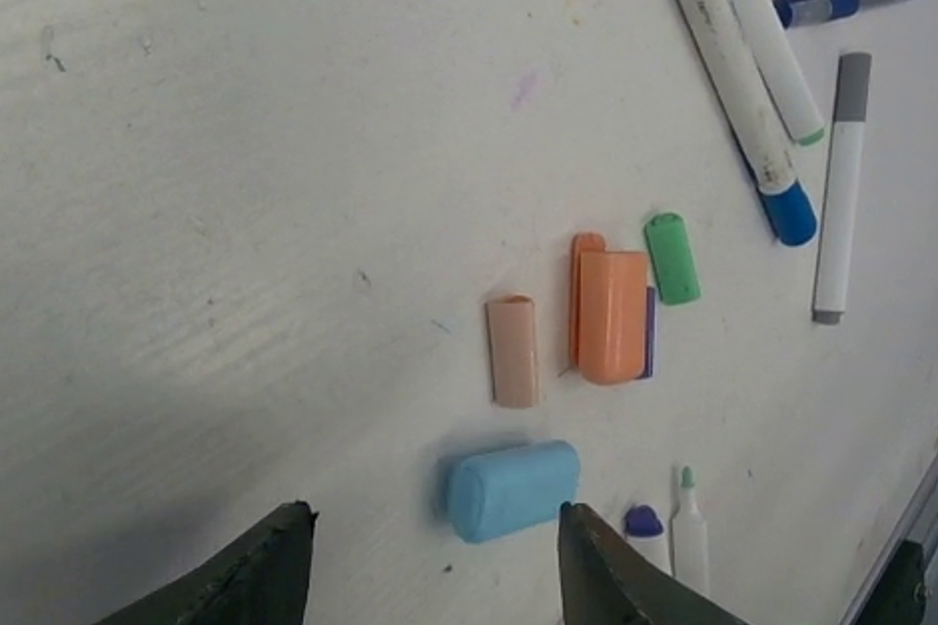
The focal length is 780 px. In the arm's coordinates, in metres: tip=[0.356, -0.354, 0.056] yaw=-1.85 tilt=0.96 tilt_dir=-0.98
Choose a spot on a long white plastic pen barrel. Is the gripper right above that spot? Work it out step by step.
Long white plastic pen barrel: at (857, 64)
Going straight down, the gripper lands at: (309, 462)
Offset right in the image ≈ 0.280 m
Offset up in the image ≈ 0.133 m
Image right, in the arm's axes = (cos(yaw), sin(yaw)) = (cos(-1.85), sin(-1.85)) = (-0.276, -0.961)
Image up, in the arm's axes = (-sin(yaw), cos(yaw)) = (0.961, -0.276)
Move = offset right × image right + offset up × image up = 0.280 × (-0.276, -0.961) + 0.133 × (0.961, -0.276) = (0.051, -0.306) m
New position = tip + move = (0.356, -0.354) + (0.051, -0.306) = (0.407, -0.660) m
Distance to move = √(0.051² + (-0.306)²) = 0.310 m
Lined up (within 0.02 m)? 0.310 ≥ 0.02, so no
